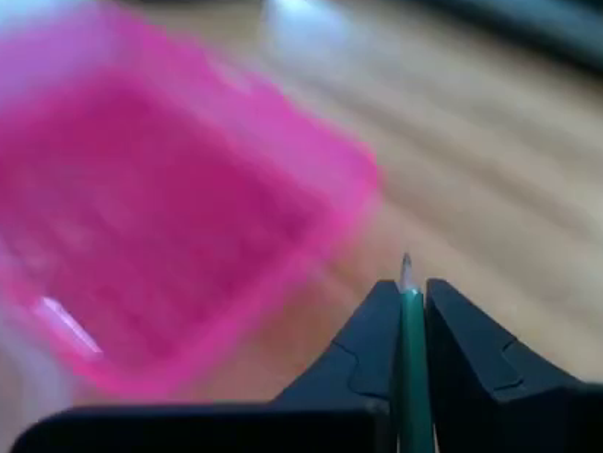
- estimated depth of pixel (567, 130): 10.8 in.
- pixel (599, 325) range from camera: 7.4 in.
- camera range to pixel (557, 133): 10.8 in.
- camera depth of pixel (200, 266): 8.3 in.
